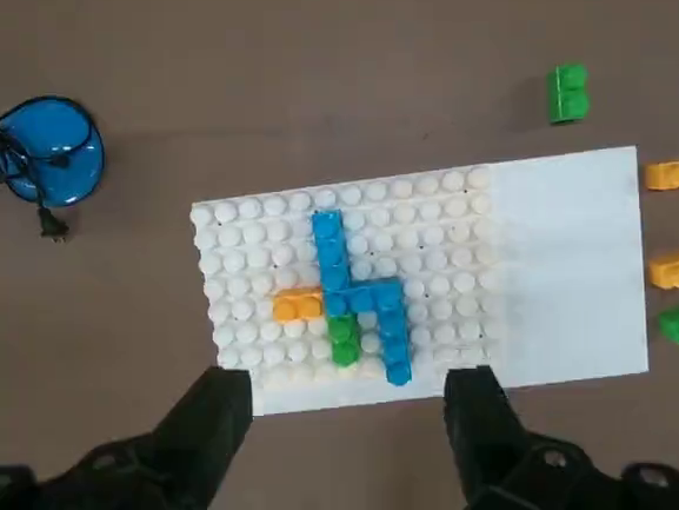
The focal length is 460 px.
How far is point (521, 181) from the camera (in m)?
0.573
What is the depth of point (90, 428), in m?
0.645
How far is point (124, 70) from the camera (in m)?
0.583
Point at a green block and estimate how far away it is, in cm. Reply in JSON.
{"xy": [568, 103], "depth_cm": 52.6}
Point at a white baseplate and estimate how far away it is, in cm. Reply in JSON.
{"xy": [456, 232], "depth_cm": 56.1}
